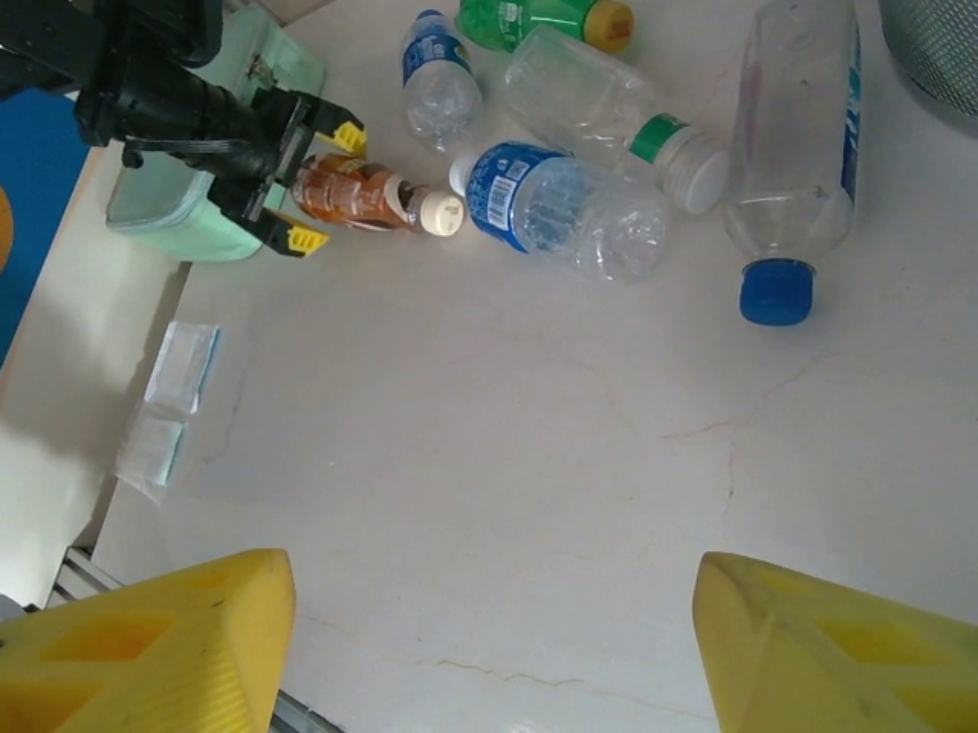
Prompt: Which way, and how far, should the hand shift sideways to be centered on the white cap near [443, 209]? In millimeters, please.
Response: left by 36

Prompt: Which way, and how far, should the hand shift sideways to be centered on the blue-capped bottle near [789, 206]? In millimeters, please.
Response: right by 132

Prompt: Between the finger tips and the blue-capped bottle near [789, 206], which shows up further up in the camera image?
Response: the blue-capped bottle near [789, 206]

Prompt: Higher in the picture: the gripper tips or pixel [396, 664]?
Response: the gripper tips

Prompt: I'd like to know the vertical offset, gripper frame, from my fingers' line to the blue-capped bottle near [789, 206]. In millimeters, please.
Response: up by 16

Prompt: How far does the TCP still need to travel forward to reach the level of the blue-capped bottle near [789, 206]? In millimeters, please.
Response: 203

